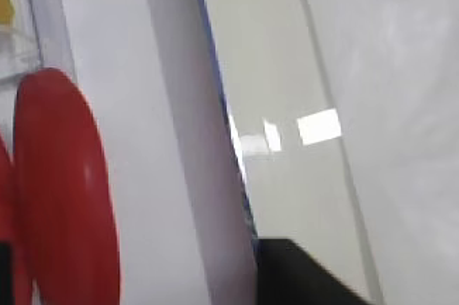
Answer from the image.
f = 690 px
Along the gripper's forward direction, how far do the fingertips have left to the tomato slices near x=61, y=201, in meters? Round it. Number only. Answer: 0.06
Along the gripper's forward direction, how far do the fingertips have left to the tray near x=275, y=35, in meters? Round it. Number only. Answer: 0.13
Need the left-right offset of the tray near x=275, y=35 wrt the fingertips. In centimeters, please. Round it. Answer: right by 5
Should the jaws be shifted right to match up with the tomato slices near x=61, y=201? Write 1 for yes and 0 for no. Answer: 0
